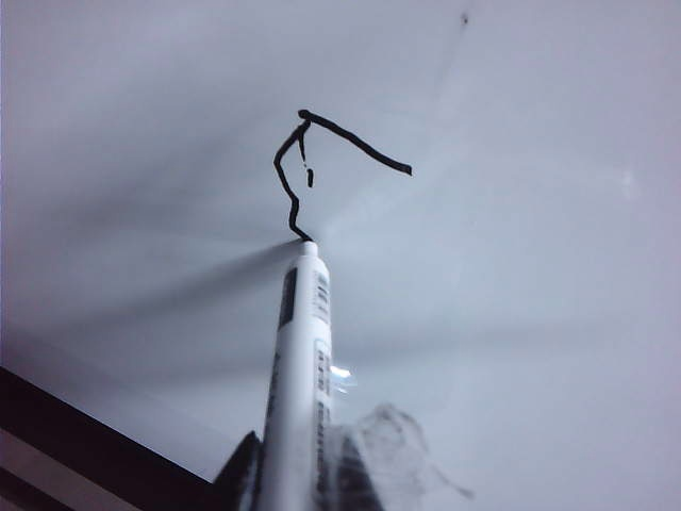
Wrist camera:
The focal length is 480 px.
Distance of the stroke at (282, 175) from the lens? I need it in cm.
17.3
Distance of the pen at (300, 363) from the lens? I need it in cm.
11.5
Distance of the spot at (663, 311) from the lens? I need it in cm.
15.0
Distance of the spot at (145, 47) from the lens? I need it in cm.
16.4
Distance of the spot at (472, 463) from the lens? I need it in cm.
23.1
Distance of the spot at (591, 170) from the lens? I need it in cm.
13.4
